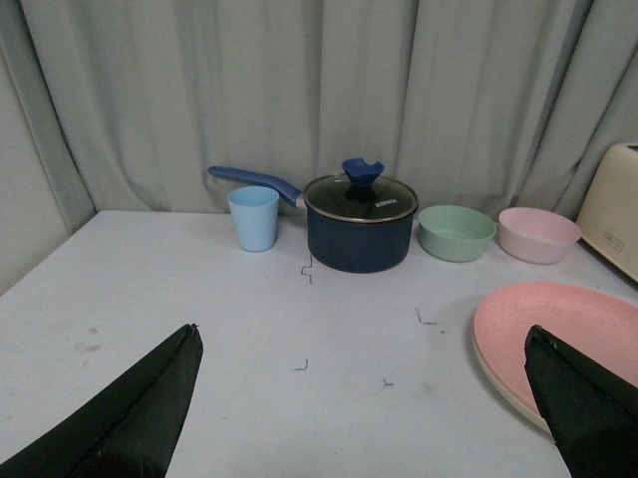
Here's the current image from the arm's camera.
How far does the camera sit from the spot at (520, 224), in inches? Depth: 26.4 in.
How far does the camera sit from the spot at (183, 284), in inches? Depth: 21.7 in.
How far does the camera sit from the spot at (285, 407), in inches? Depth: 15.1 in.
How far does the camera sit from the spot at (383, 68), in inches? Depth: 21.8 in.
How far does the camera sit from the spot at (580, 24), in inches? Depth: 21.3 in.
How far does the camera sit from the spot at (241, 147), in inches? Depth: 24.6 in.
